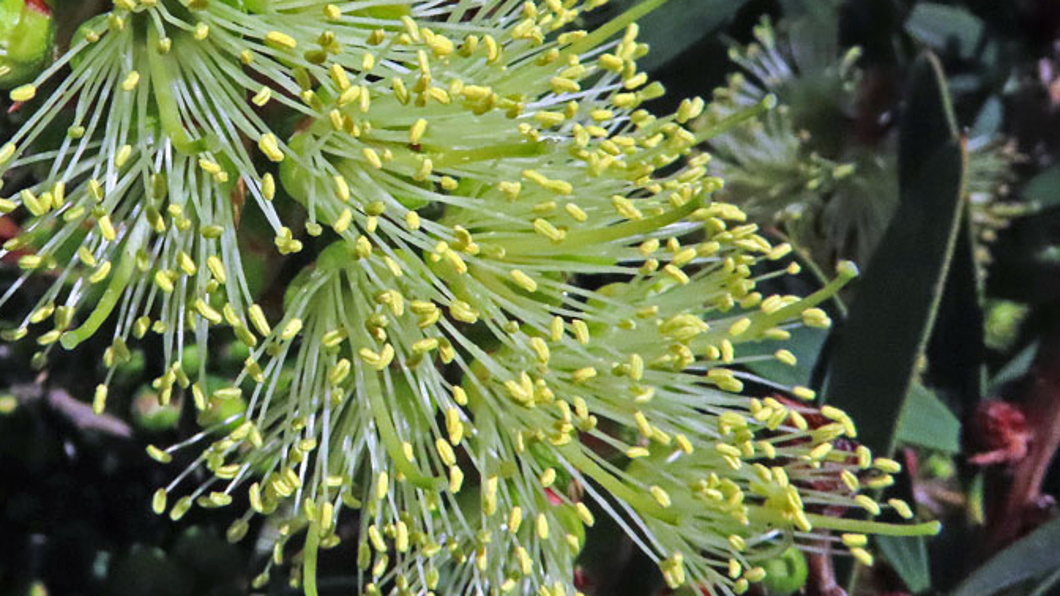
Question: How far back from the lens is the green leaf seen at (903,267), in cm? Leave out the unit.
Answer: 11.1

